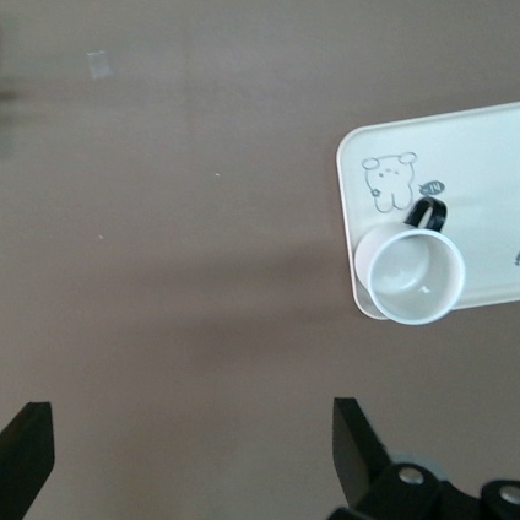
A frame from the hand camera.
Seen from the wrist camera, the cup seen at column 409, row 265 is offset from the fingertips by 0.219m to the right.
In the photo, the black loop handle seen at column 424, row 204 is found to the right of the gripper.
Moving straight along its axis, the tool tip reaches the level of the black loop handle seen at column 424, row 204 after 0.350m.
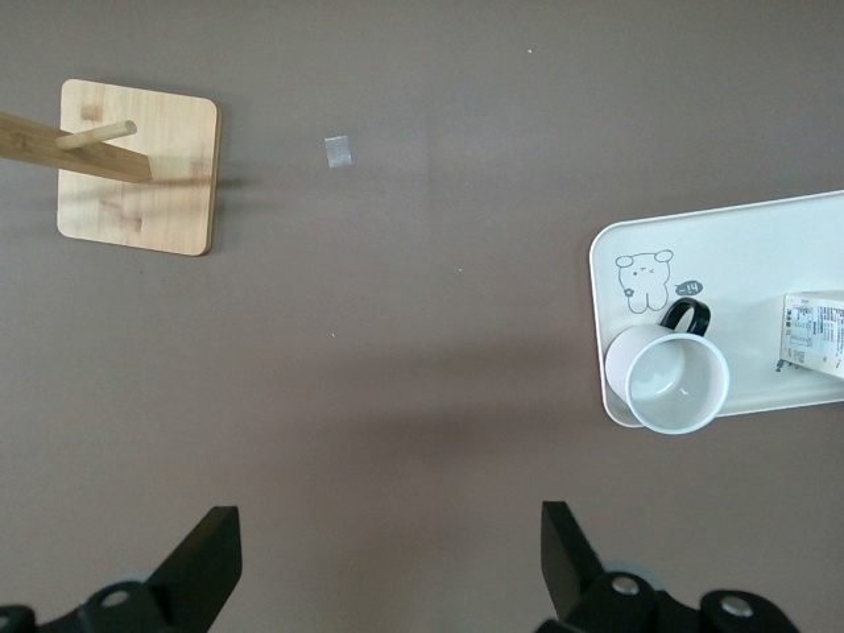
Seen from the wrist camera, the black loop handle seen at column 681, row 306 is offset from the fingertips by 0.266m to the right.
Moving straight along its axis, the tool tip reaches the level of the black loop handle seen at column 681, row 306 after 0.353m.
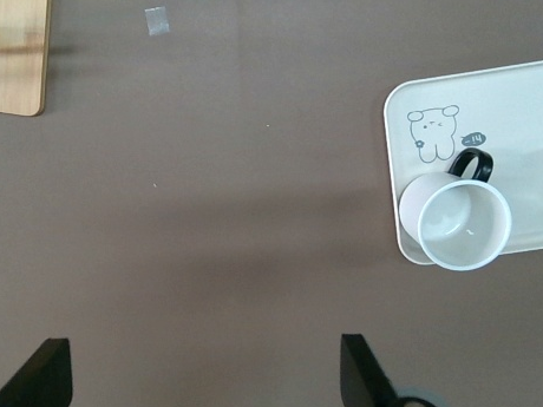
Seen from the wrist camera, the black loop handle seen at column 484, row 169 is offset from the fingertips by 0.267m to the right.
Moving straight along its axis, the tool tip reaches the level of the black loop handle seen at column 484, row 169 after 0.314m.
